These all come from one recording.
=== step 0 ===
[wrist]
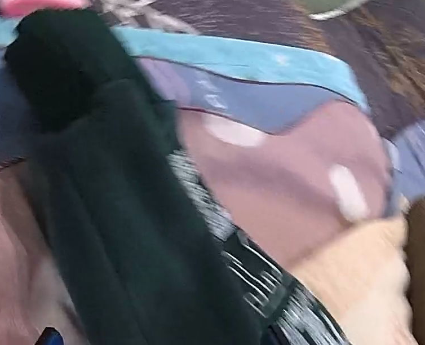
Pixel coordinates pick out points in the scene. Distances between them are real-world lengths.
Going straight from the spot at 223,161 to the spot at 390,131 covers 69.6 cm.
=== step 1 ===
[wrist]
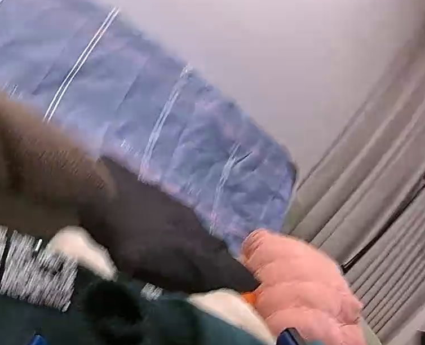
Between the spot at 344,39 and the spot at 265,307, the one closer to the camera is the spot at 265,307.
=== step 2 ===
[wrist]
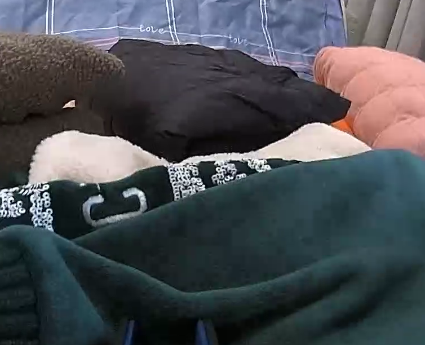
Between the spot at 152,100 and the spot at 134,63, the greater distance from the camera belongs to the spot at 134,63.
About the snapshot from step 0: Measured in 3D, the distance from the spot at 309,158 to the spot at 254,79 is 8.9 cm.
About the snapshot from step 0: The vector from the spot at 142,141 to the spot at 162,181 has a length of 1.8 cm.
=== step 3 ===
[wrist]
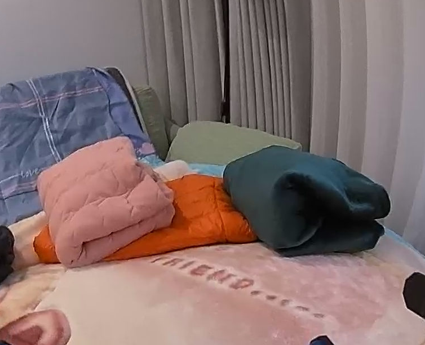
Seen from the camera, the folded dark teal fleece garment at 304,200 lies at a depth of 48.2 cm.
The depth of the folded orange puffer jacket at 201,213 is 57.2 cm.
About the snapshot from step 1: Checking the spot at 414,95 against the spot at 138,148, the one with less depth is the spot at 138,148.
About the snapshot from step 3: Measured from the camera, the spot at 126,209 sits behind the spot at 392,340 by 21.6 cm.
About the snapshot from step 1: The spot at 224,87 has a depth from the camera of 132.7 cm.
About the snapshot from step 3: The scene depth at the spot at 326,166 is 54.1 cm.
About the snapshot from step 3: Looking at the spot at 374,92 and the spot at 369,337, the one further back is the spot at 374,92.
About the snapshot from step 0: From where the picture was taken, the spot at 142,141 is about 13.0 cm away.
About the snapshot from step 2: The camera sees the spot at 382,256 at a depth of 14.3 cm.
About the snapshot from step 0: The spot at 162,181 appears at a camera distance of 12.5 cm.
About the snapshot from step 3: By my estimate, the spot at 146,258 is 51.1 cm from the camera.
